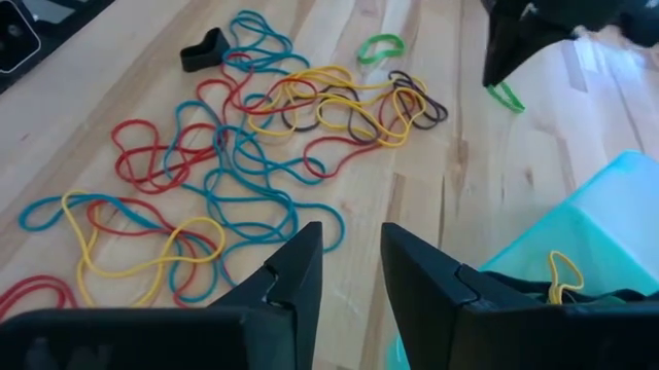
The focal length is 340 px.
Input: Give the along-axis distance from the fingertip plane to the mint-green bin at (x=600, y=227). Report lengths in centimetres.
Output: 16.5 cm or so.
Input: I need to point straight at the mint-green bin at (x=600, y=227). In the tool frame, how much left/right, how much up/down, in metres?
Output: You'd move 0.229 m to the right and 0.084 m down.
